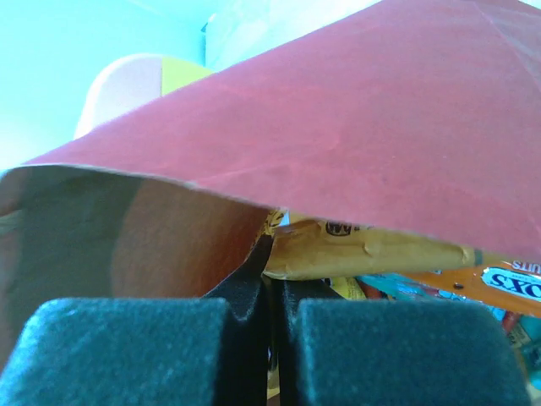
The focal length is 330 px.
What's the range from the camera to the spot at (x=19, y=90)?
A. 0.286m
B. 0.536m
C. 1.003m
B. 0.536m
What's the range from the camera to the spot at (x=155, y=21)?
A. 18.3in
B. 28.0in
B. 28.0in
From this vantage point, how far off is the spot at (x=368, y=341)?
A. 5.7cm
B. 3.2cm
B. 3.2cm
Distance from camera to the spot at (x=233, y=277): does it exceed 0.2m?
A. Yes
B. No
B. No
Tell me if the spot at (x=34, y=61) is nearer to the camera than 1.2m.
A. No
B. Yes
B. Yes
